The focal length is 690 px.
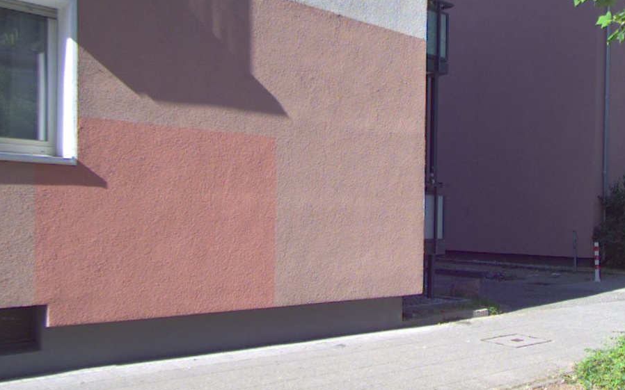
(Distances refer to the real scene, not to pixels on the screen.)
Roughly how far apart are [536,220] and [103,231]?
1595cm

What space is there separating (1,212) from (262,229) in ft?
8.43

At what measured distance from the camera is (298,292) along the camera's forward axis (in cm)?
777

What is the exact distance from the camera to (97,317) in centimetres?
638

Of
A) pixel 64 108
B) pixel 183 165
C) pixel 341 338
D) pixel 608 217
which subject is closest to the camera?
pixel 64 108

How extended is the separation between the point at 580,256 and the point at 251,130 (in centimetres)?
1435

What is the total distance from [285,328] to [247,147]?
2.04m

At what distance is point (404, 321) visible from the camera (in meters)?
9.08

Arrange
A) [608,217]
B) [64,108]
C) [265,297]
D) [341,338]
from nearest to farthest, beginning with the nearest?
[64,108]
[265,297]
[341,338]
[608,217]

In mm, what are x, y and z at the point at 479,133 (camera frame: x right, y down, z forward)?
(5339, -1868, 21690)

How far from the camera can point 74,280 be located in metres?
6.28

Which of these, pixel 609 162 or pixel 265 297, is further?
pixel 609 162

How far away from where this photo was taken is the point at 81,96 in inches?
249

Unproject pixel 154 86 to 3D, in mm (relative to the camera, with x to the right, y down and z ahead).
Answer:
(-1485, -984, 6767)

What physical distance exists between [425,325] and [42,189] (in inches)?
199

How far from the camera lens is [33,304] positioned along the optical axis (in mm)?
6397

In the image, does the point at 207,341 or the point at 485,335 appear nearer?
the point at 207,341

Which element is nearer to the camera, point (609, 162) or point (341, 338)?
point (341, 338)

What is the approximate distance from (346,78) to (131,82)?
2.66 metres

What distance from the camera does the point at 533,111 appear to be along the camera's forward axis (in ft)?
66.1

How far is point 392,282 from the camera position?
8706 millimetres

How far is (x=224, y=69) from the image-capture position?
7257 millimetres

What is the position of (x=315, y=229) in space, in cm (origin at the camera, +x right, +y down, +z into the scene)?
(5, 38, 792)
